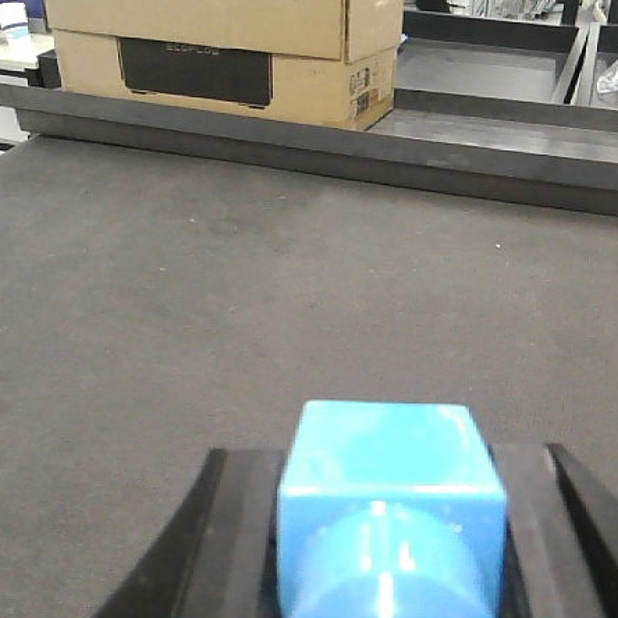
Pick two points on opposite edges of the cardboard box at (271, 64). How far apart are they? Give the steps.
Real span ≈ 50.0 cm
Edges: (60, 64), (394, 64)
Apparent span = 394 - 60 = 334 px
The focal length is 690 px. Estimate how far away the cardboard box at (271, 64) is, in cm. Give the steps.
Depth = focal length · real span / apparent span = 690 · 50.0 / 334 = 103.3 cm
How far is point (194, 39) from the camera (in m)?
0.963
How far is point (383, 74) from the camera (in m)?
1.091
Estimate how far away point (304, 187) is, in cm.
99.8
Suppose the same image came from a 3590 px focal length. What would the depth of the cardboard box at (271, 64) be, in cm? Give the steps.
Depth = focal length · real span / apparent span = 3590 · 50.0 / 334 = 537.4 cm
